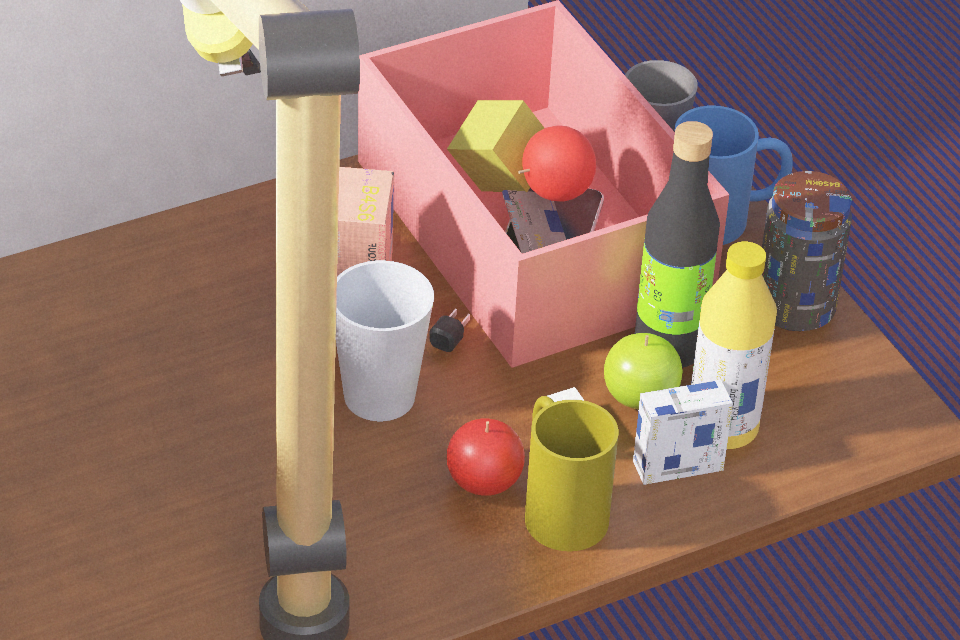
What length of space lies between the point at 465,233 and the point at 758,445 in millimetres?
304

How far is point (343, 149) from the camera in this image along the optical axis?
287.7 centimetres

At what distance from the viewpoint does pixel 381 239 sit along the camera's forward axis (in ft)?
7.442

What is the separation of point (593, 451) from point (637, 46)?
1735 millimetres

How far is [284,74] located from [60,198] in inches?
43.92

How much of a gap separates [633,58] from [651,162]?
142.4 cm

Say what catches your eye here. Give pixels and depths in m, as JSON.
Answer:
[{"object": "bottle", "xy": [738, 338], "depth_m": 2.177}, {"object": "cup", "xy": [381, 336], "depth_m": 2.188}]

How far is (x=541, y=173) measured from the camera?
7.760 ft

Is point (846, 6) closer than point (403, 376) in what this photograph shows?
No

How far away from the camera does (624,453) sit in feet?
7.391

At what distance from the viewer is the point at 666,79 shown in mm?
2496

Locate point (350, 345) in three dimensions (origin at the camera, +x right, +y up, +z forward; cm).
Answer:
(-10.4, -2.0, 220.9)

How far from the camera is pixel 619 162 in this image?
2472 millimetres

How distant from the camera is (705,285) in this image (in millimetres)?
2276

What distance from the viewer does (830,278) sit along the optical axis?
2329 mm

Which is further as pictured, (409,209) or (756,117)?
(756,117)

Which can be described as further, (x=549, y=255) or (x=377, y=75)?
(x=377, y=75)

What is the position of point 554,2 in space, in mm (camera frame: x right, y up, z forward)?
(67, 288, 2501)
